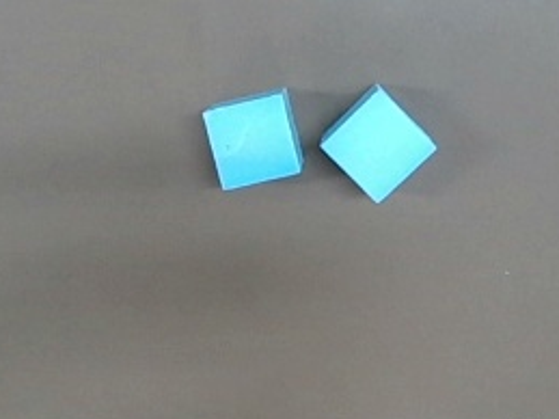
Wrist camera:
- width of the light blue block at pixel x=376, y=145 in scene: 6.5 centimeters
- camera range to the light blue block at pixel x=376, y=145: 60.9 centimeters
